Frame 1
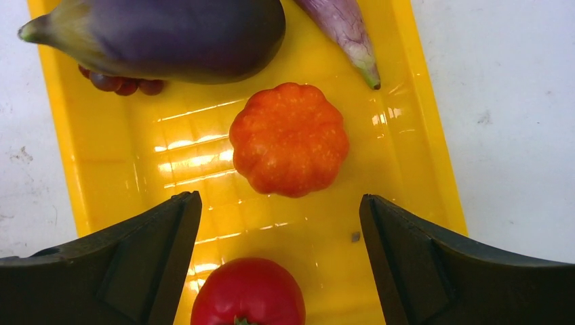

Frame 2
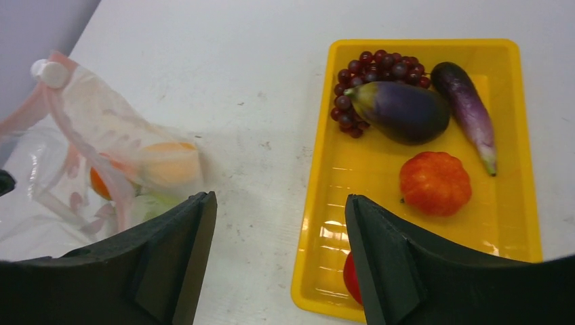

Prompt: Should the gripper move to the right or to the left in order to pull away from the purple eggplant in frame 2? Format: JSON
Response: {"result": "left"}

